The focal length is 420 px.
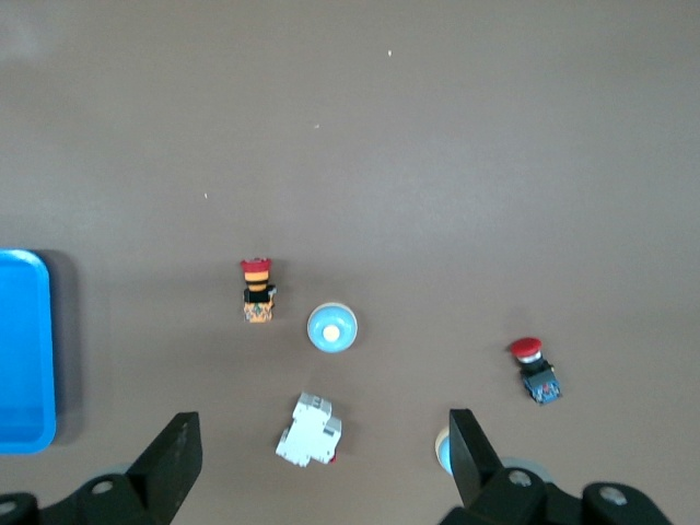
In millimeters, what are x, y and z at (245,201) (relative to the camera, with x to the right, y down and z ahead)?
(-136, -80, 542)

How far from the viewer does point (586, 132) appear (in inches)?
20.72

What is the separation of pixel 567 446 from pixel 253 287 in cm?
46.4

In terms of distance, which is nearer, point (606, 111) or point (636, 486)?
point (606, 111)

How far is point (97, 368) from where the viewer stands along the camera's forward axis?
0.563m

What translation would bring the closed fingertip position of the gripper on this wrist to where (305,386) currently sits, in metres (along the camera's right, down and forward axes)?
(-0.051, 0.103, 0.397)

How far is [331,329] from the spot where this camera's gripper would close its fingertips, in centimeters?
34.9

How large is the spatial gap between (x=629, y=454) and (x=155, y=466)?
64.6 centimetres

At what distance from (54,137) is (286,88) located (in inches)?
12.04

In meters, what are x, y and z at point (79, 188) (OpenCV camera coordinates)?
(-0.354, -0.098, 0.543)

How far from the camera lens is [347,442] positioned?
22.30 inches

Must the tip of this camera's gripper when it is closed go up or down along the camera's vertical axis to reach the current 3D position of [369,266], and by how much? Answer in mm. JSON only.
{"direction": "up", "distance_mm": 57}

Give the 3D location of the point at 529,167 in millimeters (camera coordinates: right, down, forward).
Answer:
(224, -121, 531)

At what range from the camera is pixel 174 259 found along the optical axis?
54.9 cm

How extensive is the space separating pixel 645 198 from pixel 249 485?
642mm

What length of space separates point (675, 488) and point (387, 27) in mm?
709

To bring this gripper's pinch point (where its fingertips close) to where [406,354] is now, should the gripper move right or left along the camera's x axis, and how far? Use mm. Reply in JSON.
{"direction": "right", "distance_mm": 82}

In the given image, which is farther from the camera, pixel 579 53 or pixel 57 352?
pixel 57 352

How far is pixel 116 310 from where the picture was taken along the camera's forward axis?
21.88 inches

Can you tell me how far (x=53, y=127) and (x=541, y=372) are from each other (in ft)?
2.277

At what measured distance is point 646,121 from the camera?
0.523 m

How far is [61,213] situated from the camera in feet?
1.792

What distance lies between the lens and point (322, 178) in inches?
21.16

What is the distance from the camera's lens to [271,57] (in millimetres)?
526
